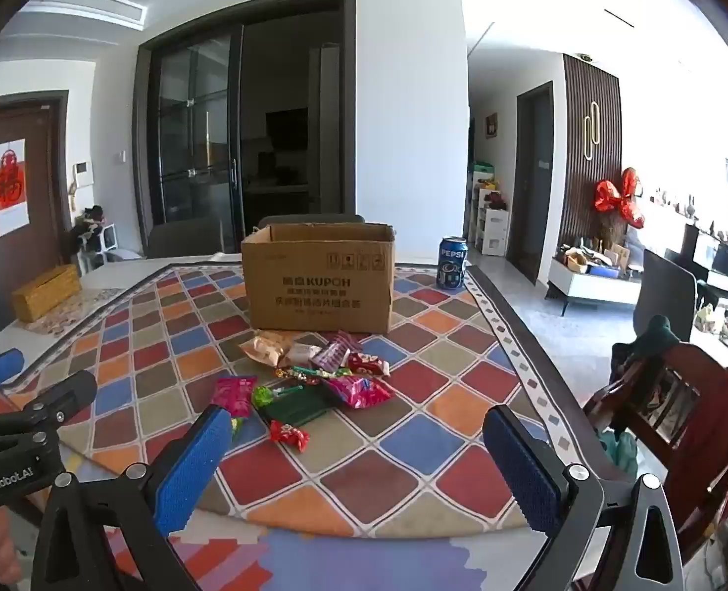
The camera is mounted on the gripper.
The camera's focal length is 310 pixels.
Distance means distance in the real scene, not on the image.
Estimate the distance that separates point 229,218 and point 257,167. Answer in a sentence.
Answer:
In the real scene, point 229,218 and point 257,167 are separated by 1.33m, point to point.
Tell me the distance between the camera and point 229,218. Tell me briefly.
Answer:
In camera coordinates, point 229,218 has a depth of 1.80m.
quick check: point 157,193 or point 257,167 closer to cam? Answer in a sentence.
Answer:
Of point 157,193 and point 257,167, the one in front from the camera's view is point 157,193.
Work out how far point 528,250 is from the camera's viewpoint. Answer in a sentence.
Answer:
The distance between the camera and point 528,250 comes out to 3.12m.
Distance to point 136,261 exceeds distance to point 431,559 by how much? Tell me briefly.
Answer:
The depth offset of point 136,261 relative to point 431,559 is 0.79m.
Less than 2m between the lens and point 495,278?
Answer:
No
